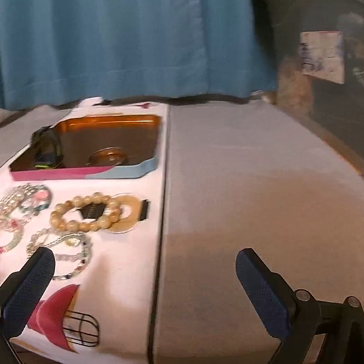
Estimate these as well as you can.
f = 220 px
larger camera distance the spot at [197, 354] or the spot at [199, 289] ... The spot at [199, 289]
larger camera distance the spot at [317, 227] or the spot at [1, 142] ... The spot at [1, 142]
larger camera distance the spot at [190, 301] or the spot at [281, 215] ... The spot at [281, 215]
